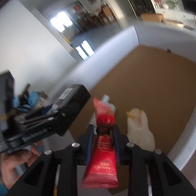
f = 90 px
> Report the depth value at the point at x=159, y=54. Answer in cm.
25.8 centimeters.
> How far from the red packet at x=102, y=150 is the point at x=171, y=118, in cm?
17.2 centimeters.
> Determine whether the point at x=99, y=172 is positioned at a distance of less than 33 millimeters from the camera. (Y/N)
N.
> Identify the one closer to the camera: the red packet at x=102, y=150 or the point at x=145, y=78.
The red packet at x=102, y=150.
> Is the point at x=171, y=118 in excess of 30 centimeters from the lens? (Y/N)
N.
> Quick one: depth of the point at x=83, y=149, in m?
0.077 meters.
